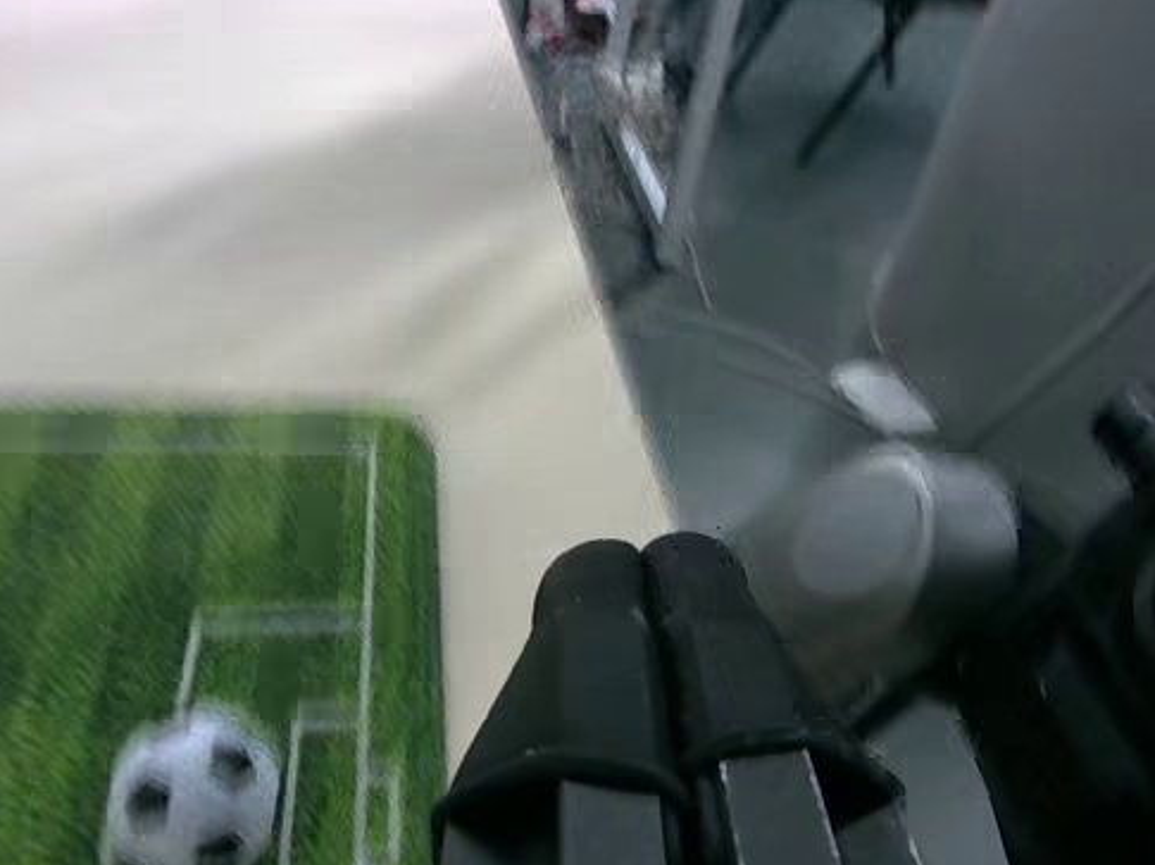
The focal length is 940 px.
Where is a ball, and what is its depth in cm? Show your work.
Position in the image: (189, 797)
Opposite edges: (110, 785), (272, 810)
Size in pixels = √((272 − 110)² + (810 − 785)²) = 164 px
True size ≈ 2.3 cm
Depth = focal length × true size ÷ size in pixels = 940 × 2.3 ÷ 164 = 13.2 cm
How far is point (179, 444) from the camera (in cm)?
19.9
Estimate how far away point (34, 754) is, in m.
0.145
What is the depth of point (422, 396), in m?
0.217
